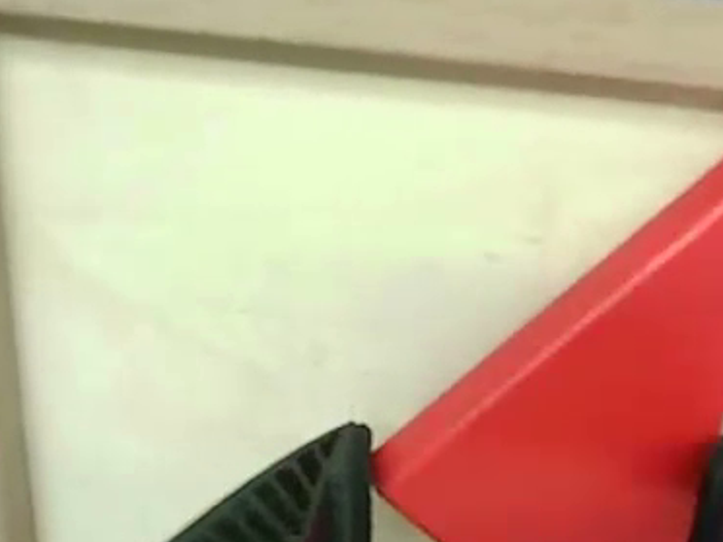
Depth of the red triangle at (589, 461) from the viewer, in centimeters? 11.5 cm.
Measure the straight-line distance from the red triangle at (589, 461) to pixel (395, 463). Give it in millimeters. 26 mm.
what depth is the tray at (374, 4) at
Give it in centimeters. 10.1 cm.
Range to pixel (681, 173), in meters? 0.110 m.
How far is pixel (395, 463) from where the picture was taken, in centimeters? 11.6 cm.
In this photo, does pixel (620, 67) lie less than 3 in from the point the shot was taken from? No.
